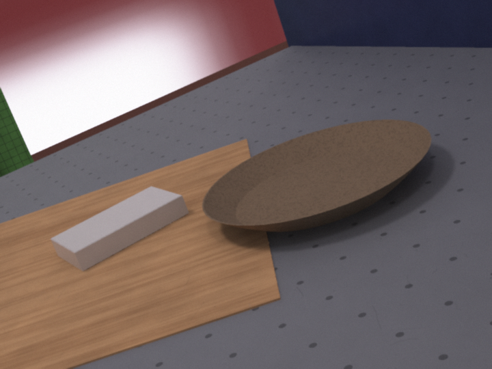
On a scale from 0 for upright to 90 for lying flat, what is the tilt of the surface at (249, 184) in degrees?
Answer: 55 deg
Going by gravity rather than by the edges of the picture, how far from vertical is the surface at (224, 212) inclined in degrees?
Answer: 54 deg
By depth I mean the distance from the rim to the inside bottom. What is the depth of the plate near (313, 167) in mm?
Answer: 18 millimeters
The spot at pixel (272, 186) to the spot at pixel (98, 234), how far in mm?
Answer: 172 millimeters
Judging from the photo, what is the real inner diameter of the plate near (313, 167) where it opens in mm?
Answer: 209 millimeters
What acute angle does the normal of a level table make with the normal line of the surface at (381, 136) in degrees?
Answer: 36 deg
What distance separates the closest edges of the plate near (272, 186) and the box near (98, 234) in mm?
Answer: 36 millimeters
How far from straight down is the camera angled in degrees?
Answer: 71 deg
